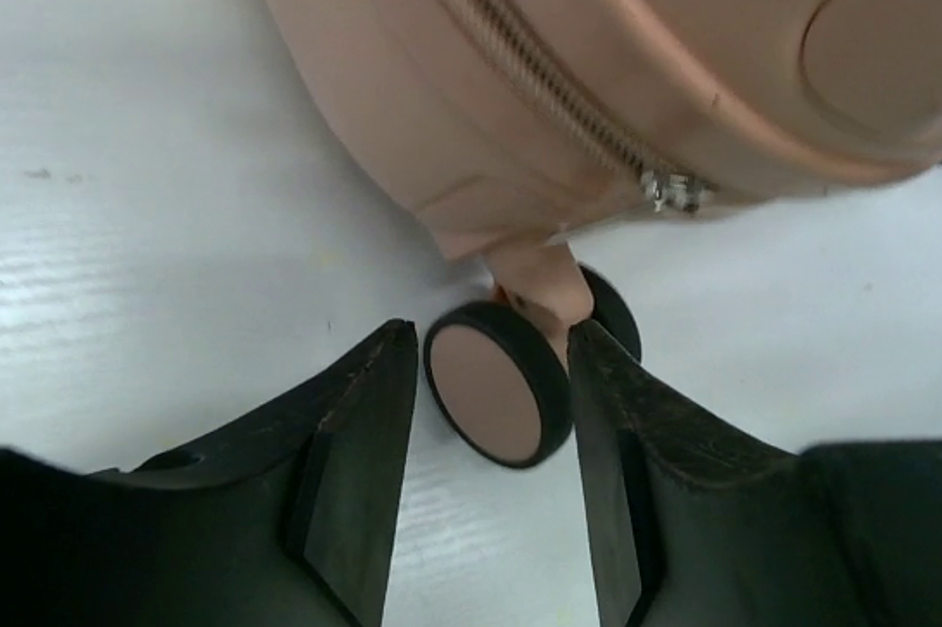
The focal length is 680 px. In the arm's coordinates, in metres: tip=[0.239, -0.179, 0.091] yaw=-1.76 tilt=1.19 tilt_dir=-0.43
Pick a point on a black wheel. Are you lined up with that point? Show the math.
Black wheel: pixel (498, 380)
Where the gripper would land if lowered straight down: (371, 363)
Gap right in the picture ≈ 0.024 m
Gap up in the picture ≈ -0.008 m
Picture right, in the arm's axes = (cos(yaw), sin(yaw)) = (cos(-1.76), sin(-1.76)) = (-0.188, -0.982)
Picture up, in the arm's axes = (-sin(yaw), cos(yaw)) = (0.982, -0.188)
Move = gap right × picture right + gap up × picture up = 0.024 × (-0.188, -0.982) + (-0.008) × (0.982, -0.188) = (-0.012, -0.022) m
New position = tip + move = (0.239, -0.179) + (-0.012, -0.022) = (0.227, -0.201) m
Length of the move = √((-0.012)² + (-0.022)²) = 0.025 m
Lined up (within 0.02 m)? 0.025 ≥ 0.02, so no
